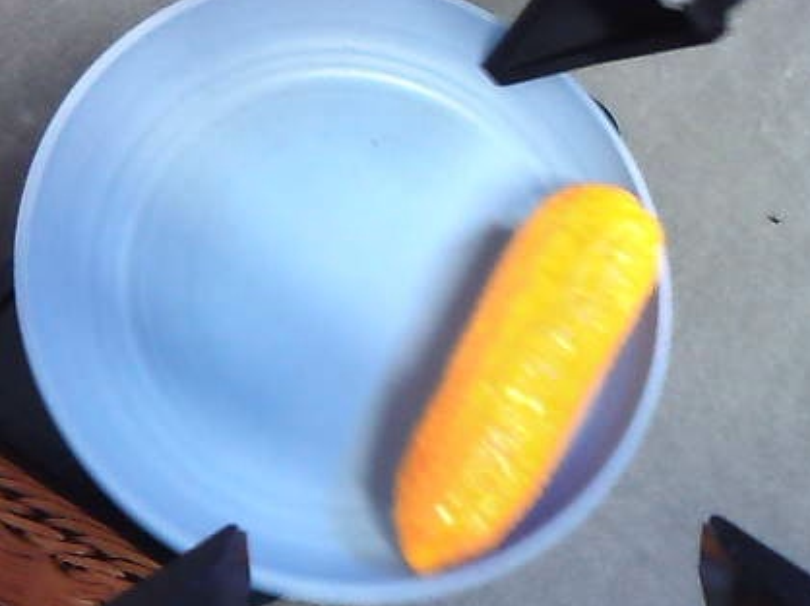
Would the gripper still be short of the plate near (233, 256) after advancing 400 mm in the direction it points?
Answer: No.
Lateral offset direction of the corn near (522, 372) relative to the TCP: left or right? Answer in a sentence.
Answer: With the gripper as reference, the corn near (522, 372) sits to the right.
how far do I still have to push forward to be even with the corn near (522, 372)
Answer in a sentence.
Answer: The approach depth from the fingertips to the corn near (522, 372) is about 0.155 m.
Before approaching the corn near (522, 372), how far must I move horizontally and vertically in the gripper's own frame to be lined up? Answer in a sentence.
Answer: In the tool frame, pointing the fingers straight at the corn near (522, 372) calls for a shift of 0.013 m to the right and 0.039 m down.
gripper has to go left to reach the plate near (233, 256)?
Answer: Yes.
